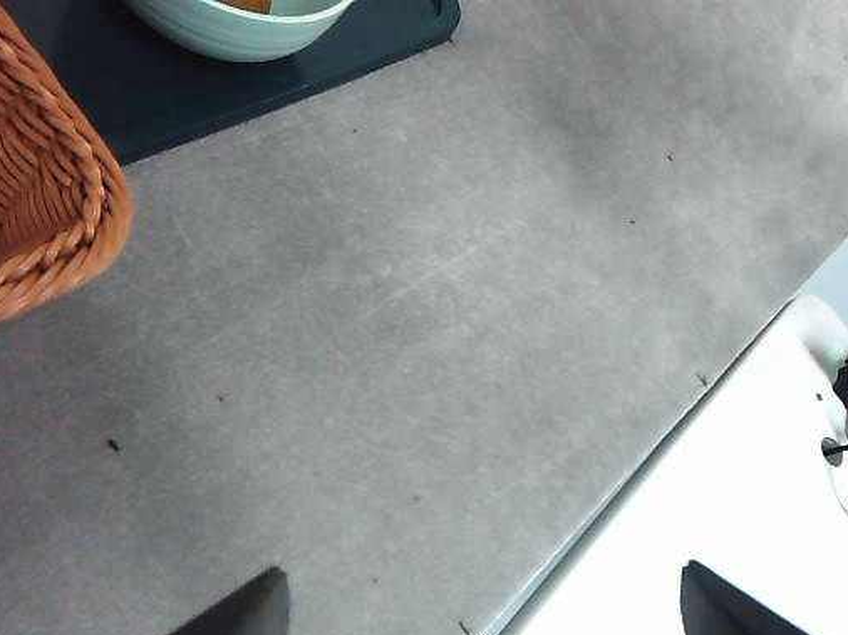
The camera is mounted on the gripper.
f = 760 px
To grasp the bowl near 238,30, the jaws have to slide left.
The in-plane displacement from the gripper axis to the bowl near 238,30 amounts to 10 cm to the left and 10 cm up.
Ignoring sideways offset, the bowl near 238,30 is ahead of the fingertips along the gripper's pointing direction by 24 cm.
